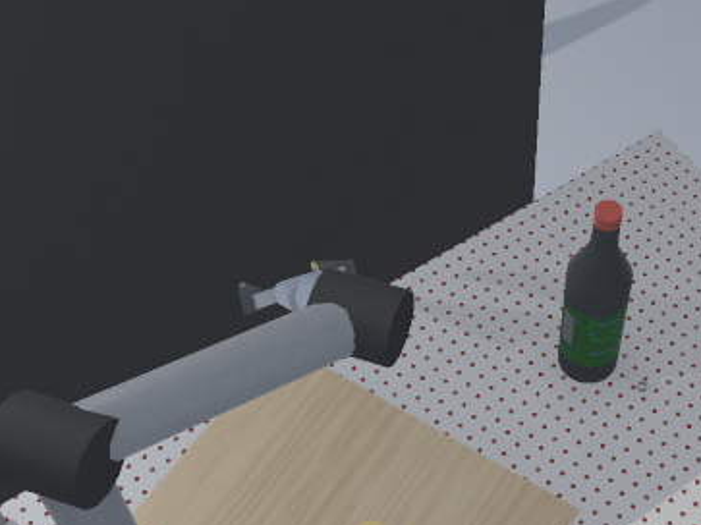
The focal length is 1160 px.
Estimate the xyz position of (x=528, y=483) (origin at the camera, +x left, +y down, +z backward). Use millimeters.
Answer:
(-209, 262, -1346)

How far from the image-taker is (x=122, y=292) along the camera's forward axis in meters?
1.727

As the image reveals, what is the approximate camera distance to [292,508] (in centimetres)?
136.0

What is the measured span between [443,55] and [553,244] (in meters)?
0.373

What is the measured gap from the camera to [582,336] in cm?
133.6

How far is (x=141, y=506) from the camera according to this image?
54.39 inches

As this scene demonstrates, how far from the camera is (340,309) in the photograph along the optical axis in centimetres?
113.7

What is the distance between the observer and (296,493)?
4.497 feet

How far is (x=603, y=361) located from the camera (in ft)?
4.522

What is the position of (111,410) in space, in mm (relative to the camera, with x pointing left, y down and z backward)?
(203, 127, -1025)

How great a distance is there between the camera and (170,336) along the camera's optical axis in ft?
6.110
